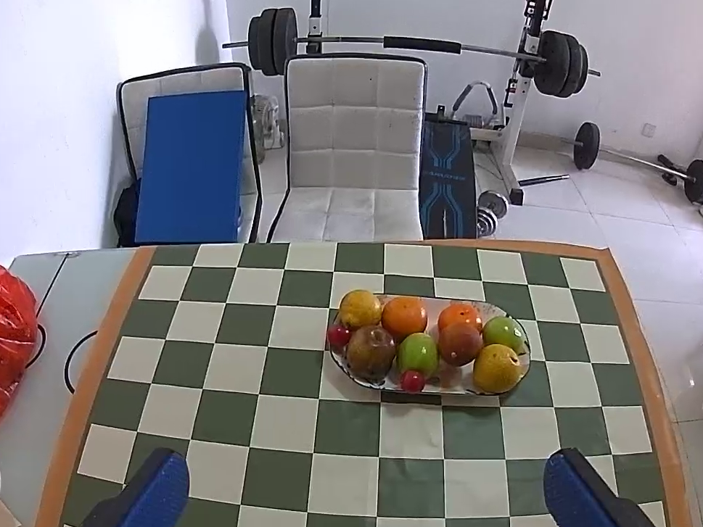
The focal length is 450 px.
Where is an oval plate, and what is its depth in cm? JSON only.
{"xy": [445, 384], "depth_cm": 57.7}
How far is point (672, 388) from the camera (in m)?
1.420
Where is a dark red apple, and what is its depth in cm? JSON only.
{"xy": [368, 350], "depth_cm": 54.7}
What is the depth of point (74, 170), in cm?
92.7
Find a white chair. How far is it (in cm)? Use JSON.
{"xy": [352, 149], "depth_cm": 126.4}
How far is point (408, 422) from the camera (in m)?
0.557
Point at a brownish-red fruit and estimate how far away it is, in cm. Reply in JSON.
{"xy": [461, 342], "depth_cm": 53.9}
